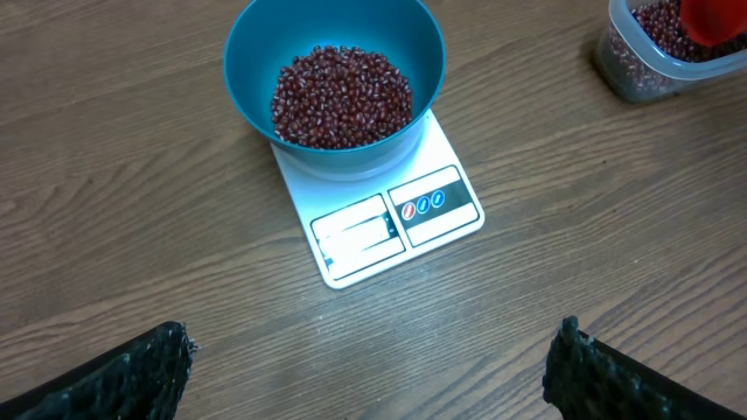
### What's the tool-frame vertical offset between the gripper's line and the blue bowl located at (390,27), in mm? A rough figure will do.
up by 71

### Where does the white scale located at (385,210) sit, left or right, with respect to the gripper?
right

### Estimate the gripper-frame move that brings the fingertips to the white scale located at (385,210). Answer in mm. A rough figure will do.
right by 10; down by 73; forward by 227

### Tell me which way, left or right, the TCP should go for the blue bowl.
right

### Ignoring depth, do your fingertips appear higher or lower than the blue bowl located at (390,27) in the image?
lower

